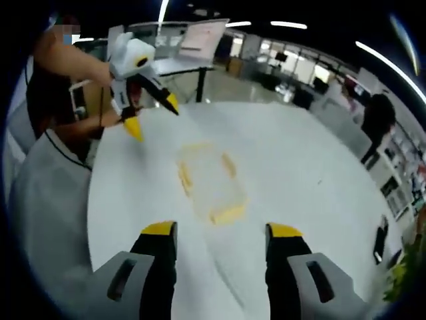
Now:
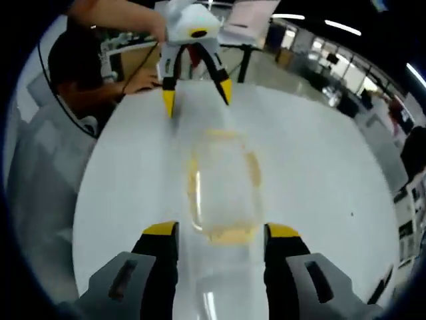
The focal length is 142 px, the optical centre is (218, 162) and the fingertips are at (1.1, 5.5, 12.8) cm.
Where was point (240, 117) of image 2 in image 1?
[206, 130]
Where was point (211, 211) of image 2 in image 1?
[202, 209]
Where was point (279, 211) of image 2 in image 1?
[260, 194]
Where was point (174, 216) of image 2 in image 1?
[172, 217]
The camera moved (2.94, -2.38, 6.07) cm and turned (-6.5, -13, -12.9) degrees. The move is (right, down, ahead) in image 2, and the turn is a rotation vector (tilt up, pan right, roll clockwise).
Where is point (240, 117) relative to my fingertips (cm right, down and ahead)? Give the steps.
Match in image 1: (206, 130)
Lens distortion: small
With the camera's turn undone = (206, 130) rotated by (6.5, 13, 12.9) degrees = (248, 114)
Parallax in x = 248 - 240 = 8 px, too small to triangulate
Depth by eye ~ 32.6 cm
Right of the camera ~ 5.2 cm
Down from the camera ~ -10.6 cm
From the fingertips = (right, down, depth) - fingertips = (5.2, -10.6, 32.6) - (1.1, 5.5, 12.8) = (4.1, -16.1, 19.8) cm
Would the fingertips close on that exact spot? no
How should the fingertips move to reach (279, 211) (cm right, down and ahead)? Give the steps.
Match in image 1: (260, 194)
Lens distortion: too large to triangulate
Depth by eye ~ 20.5 cm
Right of the camera ~ 9.9 cm
Down from the camera ~ 8.0 cm
From the fingertips = (right, down, depth) - fingertips = (9.9, 8.0, 20.5) - (1.1, 5.5, 12.8) = (8.8, 2.5, 7.7) cm
Would the fingertips close on that exact spot? no
